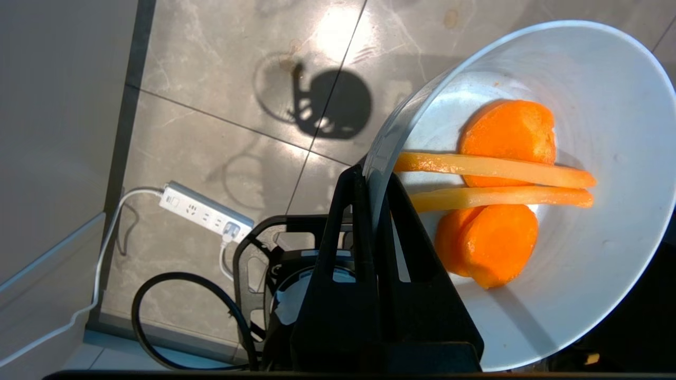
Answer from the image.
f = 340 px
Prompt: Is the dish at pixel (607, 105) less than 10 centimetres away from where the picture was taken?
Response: nope

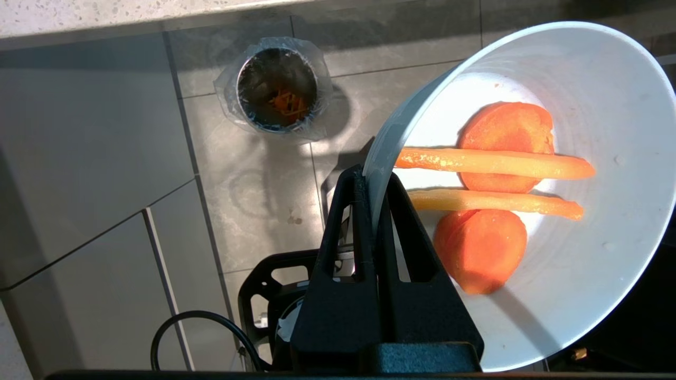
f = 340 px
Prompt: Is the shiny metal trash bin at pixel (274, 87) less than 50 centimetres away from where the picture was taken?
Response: nope

